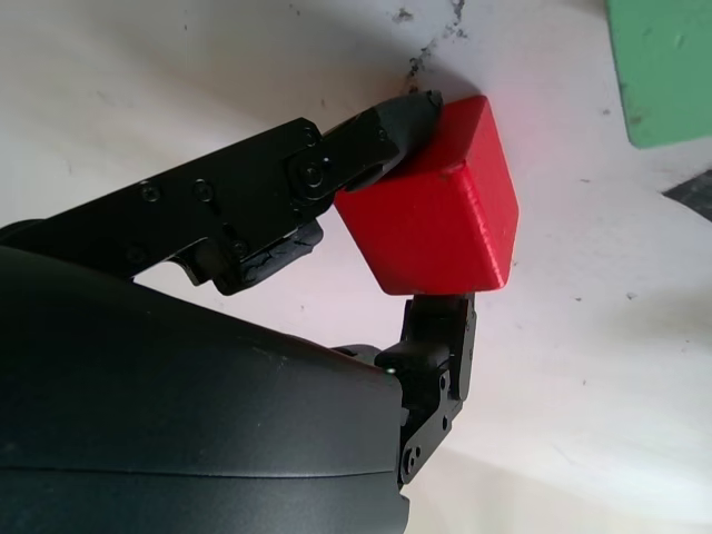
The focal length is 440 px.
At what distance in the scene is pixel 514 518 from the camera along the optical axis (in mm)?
719

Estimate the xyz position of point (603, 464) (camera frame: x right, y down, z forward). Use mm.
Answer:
(277, 229, 504)

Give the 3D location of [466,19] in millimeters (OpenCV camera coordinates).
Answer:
(30, -75, 130)

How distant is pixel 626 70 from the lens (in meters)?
0.081

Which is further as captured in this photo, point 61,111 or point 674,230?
point 61,111

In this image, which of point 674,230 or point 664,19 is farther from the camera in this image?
point 674,230

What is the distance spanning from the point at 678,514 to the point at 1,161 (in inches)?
34.62

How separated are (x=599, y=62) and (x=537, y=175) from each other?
4.9 cm

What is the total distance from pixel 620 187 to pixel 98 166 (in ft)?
0.853

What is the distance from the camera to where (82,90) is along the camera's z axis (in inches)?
7.59

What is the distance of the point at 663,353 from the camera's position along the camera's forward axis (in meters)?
0.262

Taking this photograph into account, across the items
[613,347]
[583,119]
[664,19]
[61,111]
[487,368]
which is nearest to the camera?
[664,19]

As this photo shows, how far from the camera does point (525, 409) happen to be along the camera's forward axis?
16.42 inches

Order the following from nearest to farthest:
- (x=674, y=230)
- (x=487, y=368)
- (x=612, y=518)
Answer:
(x=674, y=230) → (x=487, y=368) → (x=612, y=518)

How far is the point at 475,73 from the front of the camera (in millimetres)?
144

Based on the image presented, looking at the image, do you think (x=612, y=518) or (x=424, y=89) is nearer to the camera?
(x=424, y=89)

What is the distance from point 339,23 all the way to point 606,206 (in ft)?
0.409

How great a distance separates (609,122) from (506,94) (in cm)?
3.6

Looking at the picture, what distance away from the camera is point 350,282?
290mm

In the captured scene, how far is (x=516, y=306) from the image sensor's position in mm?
262

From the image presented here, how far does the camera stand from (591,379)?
32.0 cm

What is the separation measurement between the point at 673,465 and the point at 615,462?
0.059m

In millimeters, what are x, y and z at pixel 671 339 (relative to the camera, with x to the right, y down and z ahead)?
(175, 41, 247)
